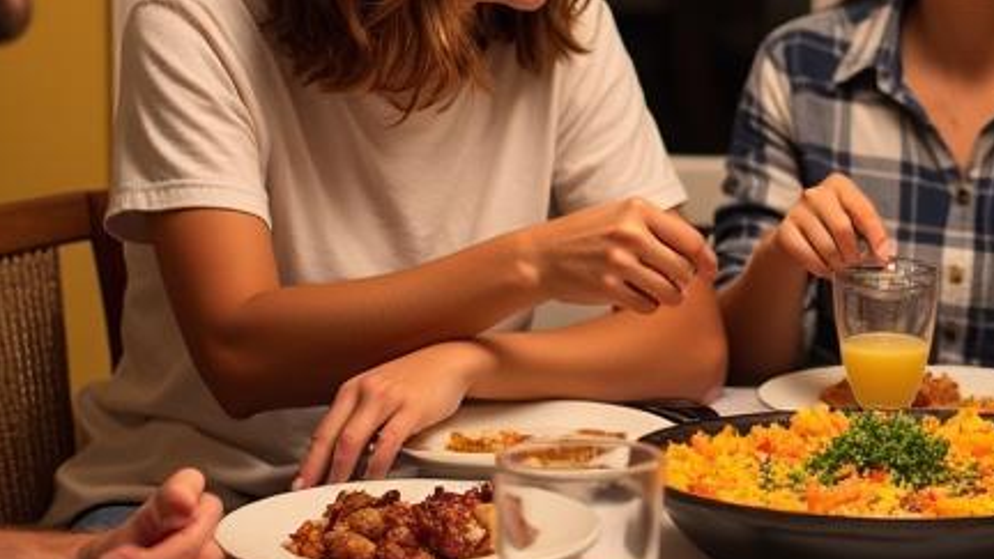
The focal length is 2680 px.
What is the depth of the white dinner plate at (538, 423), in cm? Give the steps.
Endpoints: (413, 465), (652, 411)
True span ≈ 21.1 cm
Span in pixels = sqrt((652 - 413)^2 + (465 - 411)^2) = 245 px
Distance = focal length * true span / span in pixels = 2680 * 21.1 / 245 = 230.8 cm
